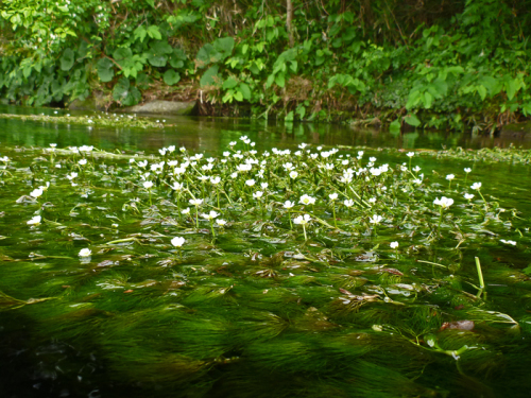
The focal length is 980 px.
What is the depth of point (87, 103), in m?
5.873
